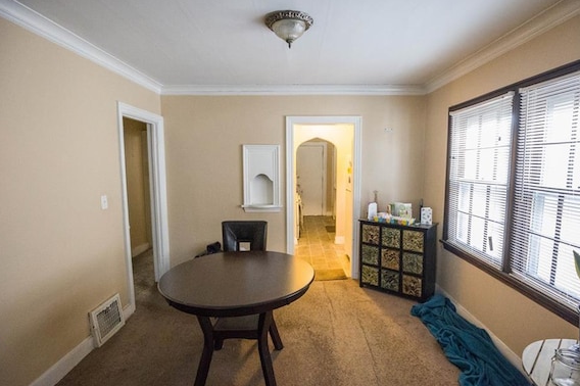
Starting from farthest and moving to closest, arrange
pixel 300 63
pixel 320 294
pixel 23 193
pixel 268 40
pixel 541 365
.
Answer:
1. pixel 320 294
2. pixel 300 63
3. pixel 268 40
4. pixel 23 193
5. pixel 541 365

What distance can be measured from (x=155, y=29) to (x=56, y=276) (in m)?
1.82

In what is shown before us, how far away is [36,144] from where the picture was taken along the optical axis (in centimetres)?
185

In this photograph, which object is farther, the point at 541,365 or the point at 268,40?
the point at 268,40

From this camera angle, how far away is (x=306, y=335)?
243 centimetres

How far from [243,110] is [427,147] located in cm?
227

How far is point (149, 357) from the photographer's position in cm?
222

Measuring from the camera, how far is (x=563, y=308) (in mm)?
1553

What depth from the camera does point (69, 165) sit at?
2111mm

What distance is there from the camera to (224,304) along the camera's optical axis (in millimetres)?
1578

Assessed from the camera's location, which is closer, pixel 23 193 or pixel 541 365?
pixel 541 365

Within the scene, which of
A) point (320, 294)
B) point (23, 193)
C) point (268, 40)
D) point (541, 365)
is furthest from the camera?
point (320, 294)

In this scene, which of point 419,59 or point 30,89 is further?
point 419,59

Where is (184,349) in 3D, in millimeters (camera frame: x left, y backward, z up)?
(843, -2301, -1260)

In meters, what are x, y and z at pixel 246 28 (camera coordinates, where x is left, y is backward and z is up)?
(0.29, -1.95, 1.12)

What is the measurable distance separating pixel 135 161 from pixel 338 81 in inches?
136

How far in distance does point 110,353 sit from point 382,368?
2.09 m

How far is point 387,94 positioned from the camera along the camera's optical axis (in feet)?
11.0

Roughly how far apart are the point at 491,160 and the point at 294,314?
2229 mm

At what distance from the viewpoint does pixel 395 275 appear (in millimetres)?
3102

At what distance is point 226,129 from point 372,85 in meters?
1.83

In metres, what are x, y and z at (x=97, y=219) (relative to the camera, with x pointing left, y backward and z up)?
(1.57, -2.39, -0.21)

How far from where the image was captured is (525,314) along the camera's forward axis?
1840mm
